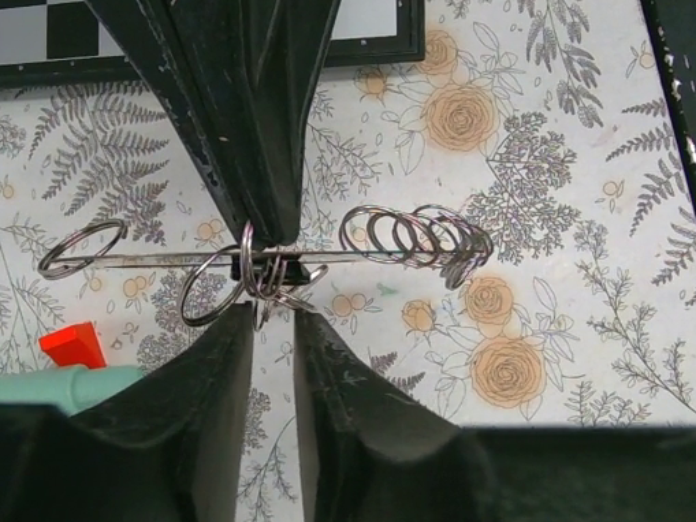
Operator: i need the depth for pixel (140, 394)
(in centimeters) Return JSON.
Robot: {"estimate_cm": 8.7}
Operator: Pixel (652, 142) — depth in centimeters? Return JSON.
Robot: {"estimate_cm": 34.2}
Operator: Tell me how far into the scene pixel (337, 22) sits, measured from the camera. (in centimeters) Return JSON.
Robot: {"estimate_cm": 33.3}
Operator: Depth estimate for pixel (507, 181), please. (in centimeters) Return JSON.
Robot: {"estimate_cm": 34.6}
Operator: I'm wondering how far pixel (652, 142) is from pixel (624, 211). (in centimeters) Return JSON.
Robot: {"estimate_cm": 4.0}
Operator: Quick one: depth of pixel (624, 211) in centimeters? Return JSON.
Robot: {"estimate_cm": 34.2}
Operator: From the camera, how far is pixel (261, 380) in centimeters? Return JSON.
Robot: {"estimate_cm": 35.1}
